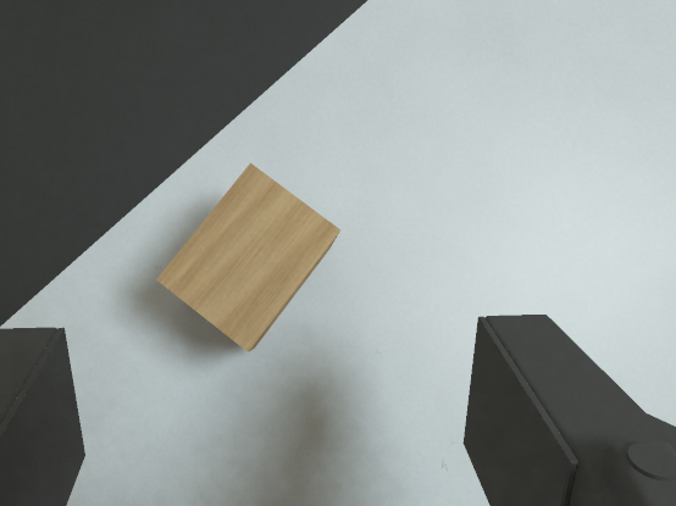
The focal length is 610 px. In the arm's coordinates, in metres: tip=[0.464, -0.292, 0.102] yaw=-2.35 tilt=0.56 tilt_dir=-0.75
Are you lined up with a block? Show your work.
Block: at (249, 257)
Going straight down, the gripper lands at: (276, 369)
Gap right in the picture: about -0.005 m
Gap up in the picture: about 0.023 m
Picture right, in the arm's axes = (cos(yaw), sin(yaw)) = (cos(-2.35), sin(-2.35)) = (-0.703, -0.711)
Picture up, in the arm's axes = (-sin(yaw), cos(yaw)) = (0.711, -0.703)
Move = gap right * picture right + gap up * picture up = -0.005 * (-0.703, -0.711) + 0.023 * (0.711, -0.703) = (0.020, -0.013) m
New position = tip + move = (0.464, -0.292) + (0.020, -0.013) = (0.484, -0.305) m
Length of the move = sqrt(0.020^2 + (-0.013)^2) = 0.024 m
Lined up (within 0.02 m)? 0.024 >= 0.02, so no
